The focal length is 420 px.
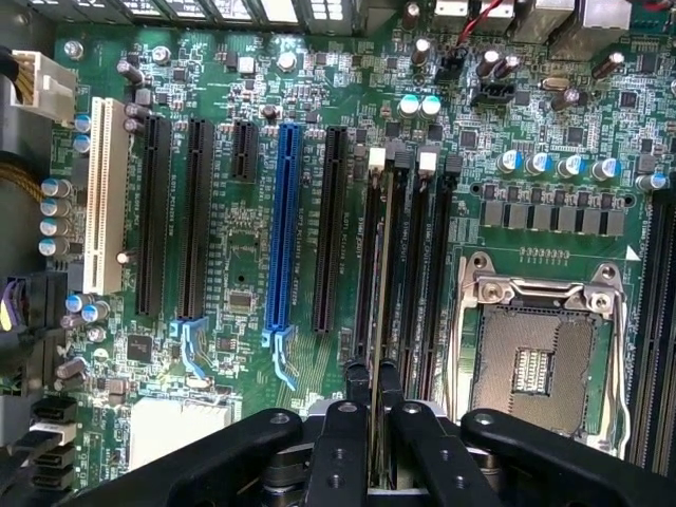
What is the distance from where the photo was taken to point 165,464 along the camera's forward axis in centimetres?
8.2

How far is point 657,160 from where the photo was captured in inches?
7.01

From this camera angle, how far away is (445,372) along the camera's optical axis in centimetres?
18.7

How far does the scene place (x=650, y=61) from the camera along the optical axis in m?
0.176

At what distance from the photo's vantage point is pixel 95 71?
0.191 m

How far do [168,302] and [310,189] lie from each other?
0.085 metres

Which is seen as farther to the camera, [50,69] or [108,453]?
[108,453]

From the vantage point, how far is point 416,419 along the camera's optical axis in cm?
10.7

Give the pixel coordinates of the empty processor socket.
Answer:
(533, 354)

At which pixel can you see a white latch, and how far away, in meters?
(377, 158), 0.168 meters

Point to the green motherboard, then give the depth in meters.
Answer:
(243, 317), 0.193 meters

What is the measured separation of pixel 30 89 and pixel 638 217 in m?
0.262

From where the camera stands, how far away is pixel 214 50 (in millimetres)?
187

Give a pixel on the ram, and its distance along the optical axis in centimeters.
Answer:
[382, 265], 18.0 centimeters

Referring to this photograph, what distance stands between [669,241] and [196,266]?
0.208 meters

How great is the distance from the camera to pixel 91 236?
17.9cm

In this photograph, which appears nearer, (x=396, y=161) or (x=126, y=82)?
(x=396, y=161)

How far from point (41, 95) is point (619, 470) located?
0.227 metres

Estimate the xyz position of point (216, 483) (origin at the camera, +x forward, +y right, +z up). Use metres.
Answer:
(0.084, -0.025, -0.046)

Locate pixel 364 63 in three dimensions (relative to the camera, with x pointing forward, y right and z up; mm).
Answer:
(184, 12, 87)
